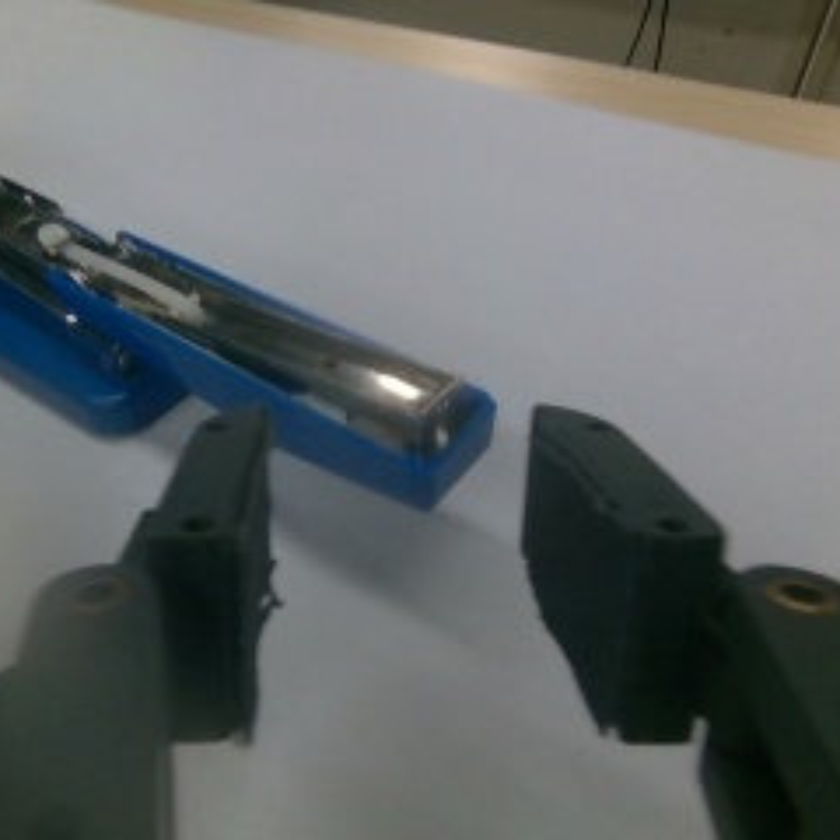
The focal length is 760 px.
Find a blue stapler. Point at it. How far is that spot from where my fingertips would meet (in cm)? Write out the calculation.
Where the fingertips would meet: at (391, 463), depth ≈ 11.2 cm
Blue stapler: at (103, 323), depth ≈ 18.1 cm
Forward = object depth - fingertip depth = 18.1 - 11.2 = 6.9 cm
Right of the fingertips ≈ -6.3 cm
Down from the fingertips ≈ -2.9 cm
Straight-line distance = √(forward² + right² + down²) = √(6.9² + (-6.3)² + (-2.9)²) = 9.8 cm
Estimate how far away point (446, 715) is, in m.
0.14
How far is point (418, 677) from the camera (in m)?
0.14
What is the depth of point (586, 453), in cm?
8.4
